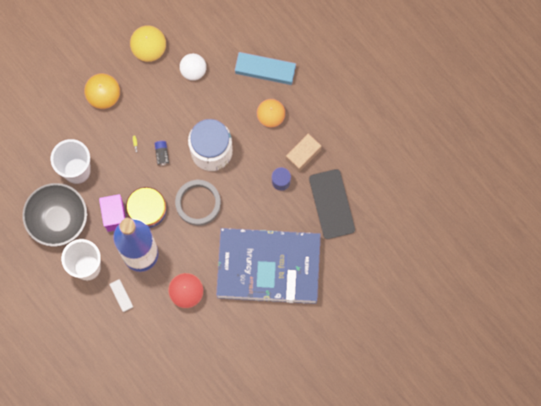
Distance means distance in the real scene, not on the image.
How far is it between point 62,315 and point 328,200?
61.4cm

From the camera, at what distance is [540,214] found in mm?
3135

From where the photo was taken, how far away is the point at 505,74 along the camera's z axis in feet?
10.51

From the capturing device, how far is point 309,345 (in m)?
3.07

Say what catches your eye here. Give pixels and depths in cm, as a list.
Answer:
- phone (331, 204): 313.1 cm
- cup (82, 260): 310.9 cm

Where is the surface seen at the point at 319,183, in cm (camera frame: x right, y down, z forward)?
(10.6, -4.3, 314.1)

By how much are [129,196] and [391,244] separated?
569 mm

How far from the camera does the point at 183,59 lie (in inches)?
124.61

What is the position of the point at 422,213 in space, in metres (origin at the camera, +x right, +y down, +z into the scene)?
(0.326, 0.023, 3.135)

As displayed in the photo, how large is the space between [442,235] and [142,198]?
2.119ft

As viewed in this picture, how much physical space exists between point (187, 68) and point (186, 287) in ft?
1.58

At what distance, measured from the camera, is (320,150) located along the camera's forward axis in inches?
124.49

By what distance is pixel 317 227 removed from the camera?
123.16 inches

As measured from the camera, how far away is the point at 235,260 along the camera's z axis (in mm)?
3076

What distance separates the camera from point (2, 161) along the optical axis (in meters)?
3.16
